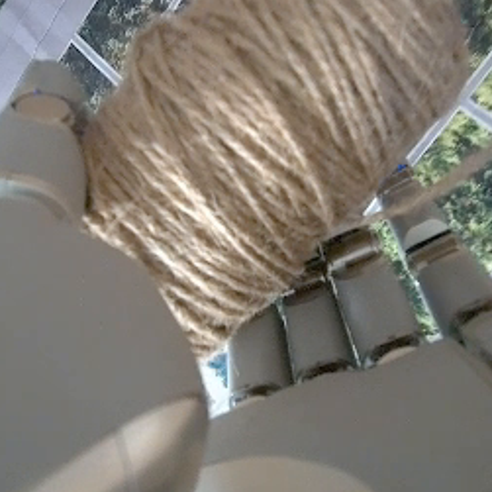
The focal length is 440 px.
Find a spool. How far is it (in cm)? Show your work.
Position in the image: (267, 102)
Edges: (159, 16), (370, 201)
Size in the image = √((370 − 159)² + (201 − 16)²) = 281 px
Physical size ≈ 6.0 cm
Distance = focal length × physical size / size in the image = 440 × 6.0 / 281 = 9.4 cm
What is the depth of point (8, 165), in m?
0.078
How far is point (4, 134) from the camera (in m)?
0.085
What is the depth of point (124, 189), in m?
0.092
